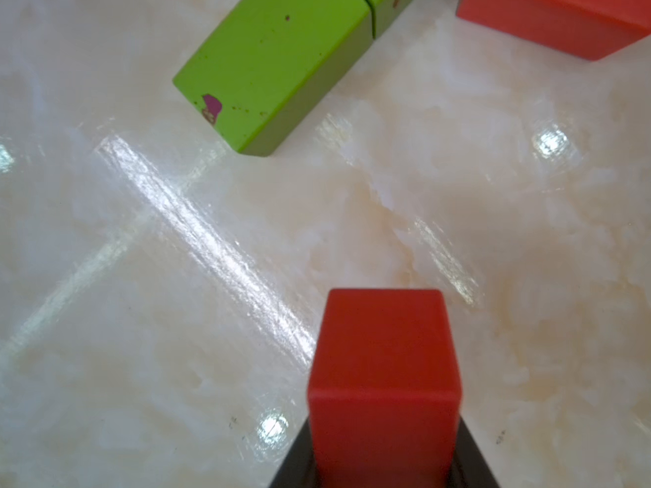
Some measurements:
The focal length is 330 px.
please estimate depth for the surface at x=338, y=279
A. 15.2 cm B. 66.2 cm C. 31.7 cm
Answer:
A
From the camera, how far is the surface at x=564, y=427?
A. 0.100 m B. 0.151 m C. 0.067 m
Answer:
B
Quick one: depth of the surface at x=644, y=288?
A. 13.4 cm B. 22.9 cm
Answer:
A
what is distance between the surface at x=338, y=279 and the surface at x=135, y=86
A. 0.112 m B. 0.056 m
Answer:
A
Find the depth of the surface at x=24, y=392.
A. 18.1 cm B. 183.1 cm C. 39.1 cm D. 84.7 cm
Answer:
A
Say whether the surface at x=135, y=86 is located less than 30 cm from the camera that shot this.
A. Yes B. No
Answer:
A
